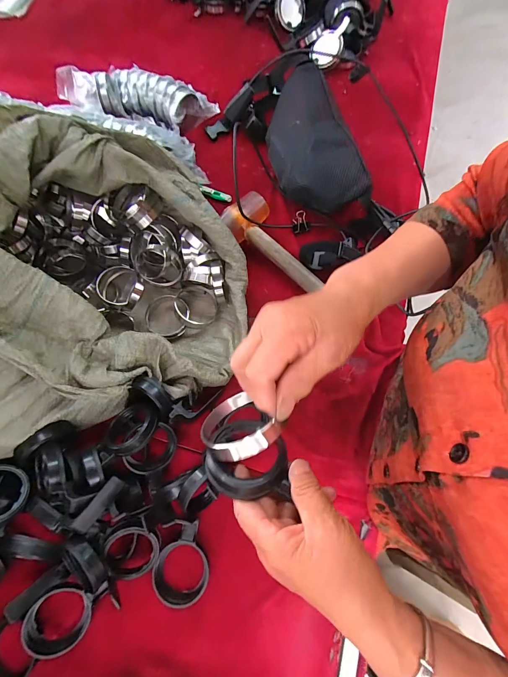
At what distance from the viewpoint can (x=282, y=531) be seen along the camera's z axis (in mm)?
221

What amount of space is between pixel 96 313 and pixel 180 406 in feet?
0.577

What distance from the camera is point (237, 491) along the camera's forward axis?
24.3cm

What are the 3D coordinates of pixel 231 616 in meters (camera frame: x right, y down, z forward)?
(-0.029, 0.353, 0.391)

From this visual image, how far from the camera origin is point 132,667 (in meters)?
0.392

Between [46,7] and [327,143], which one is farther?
[46,7]

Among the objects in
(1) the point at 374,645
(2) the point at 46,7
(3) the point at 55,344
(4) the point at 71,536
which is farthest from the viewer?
(2) the point at 46,7

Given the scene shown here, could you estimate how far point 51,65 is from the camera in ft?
2.366

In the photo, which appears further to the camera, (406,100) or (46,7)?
(46,7)

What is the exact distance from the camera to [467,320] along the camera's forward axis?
7.97 inches

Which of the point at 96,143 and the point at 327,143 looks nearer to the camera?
the point at 96,143

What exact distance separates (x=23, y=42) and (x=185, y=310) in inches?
35.03

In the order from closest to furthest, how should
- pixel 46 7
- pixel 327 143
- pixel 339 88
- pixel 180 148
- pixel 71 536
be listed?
pixel 71 536, pixel 327 143, pixel 180 148, pixel 339 88, pixel 46 7

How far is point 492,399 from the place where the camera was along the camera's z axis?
0.178m

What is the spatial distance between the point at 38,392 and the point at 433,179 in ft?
6.520

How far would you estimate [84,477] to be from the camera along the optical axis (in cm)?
39.6

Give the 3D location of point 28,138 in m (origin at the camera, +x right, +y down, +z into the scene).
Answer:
(-0.275, -0.245, 0.376)

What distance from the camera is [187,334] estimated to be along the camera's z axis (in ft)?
1.679

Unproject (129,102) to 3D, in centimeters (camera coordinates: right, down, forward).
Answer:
(-24.6, -46.7, 61.1)

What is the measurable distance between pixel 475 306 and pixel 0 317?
1.648 feet

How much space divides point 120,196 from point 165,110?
0.925 ft

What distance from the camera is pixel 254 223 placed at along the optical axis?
52.7 cm

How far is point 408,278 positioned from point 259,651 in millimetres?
472
